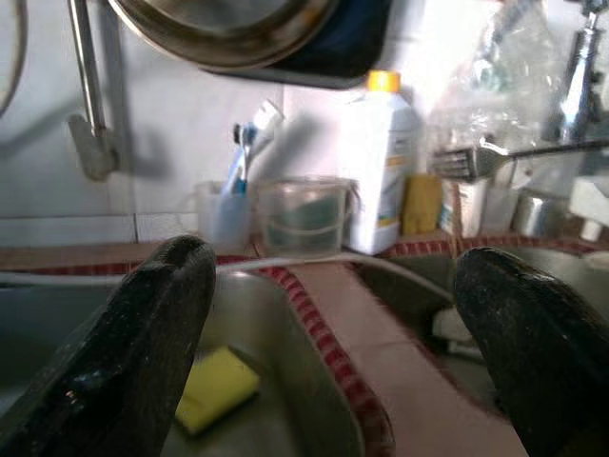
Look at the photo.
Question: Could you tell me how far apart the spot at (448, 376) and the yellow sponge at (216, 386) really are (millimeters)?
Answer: 269 millimeters

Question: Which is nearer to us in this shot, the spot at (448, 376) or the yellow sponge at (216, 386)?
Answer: the spot at (448, 376)

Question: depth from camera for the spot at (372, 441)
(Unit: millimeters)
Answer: 245 millimeters

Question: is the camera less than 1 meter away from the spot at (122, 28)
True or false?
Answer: true

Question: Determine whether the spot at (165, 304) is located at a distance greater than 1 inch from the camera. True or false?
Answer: true

